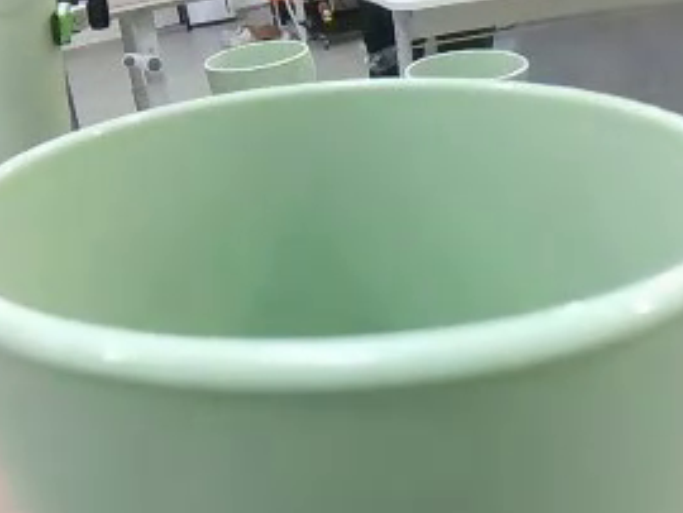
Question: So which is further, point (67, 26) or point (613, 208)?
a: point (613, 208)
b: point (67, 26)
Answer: b

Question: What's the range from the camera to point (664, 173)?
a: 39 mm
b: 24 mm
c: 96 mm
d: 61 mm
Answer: c

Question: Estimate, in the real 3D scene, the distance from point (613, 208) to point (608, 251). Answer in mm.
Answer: 5 mm

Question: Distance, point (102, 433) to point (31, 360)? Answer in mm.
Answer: 7 mm

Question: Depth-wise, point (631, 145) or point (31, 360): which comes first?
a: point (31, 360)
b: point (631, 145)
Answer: a

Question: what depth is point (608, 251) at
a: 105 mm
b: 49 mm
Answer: a

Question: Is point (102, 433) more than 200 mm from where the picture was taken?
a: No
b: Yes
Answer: a

